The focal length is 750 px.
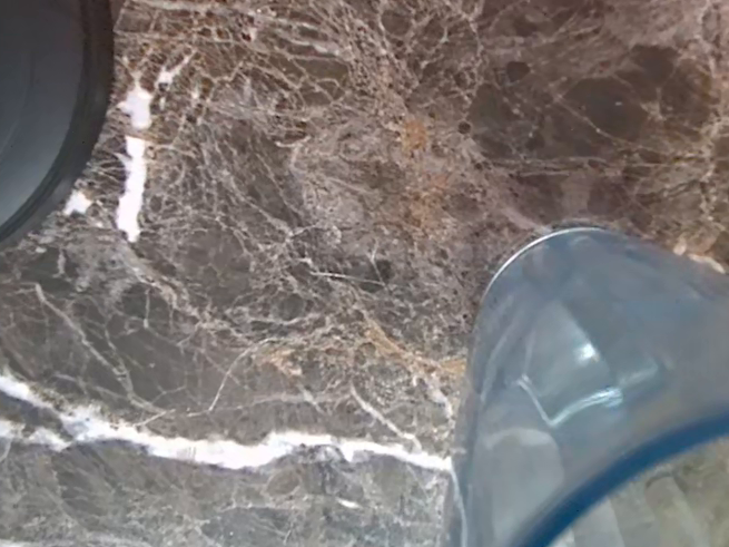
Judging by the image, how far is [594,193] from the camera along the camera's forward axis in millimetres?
206

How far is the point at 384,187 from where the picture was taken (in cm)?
20.7

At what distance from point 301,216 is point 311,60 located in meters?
0.040

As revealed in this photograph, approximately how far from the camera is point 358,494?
0.734 ft

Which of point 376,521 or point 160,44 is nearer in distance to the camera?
point 160,44

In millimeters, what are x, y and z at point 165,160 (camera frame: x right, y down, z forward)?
(-52, -29, 208)

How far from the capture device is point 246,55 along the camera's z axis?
20.2cm

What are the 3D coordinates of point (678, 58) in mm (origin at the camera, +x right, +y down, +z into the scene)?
(89, -57, 199)

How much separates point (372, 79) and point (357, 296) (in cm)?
5.7

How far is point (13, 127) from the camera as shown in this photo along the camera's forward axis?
0.192 meters

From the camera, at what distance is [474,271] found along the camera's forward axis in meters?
0.211

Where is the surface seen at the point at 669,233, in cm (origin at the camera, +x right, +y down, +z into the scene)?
(8.8, -1.1, 20.8)

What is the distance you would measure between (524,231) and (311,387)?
0.073 meters

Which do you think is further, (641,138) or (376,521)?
(376,521)

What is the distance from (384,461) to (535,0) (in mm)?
129

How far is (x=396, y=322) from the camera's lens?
0.214 metres

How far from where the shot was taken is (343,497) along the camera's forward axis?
0.224 m

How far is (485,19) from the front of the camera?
0.198 metres

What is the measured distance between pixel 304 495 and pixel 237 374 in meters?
0.038

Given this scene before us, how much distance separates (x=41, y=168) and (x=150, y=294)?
0.042 meters
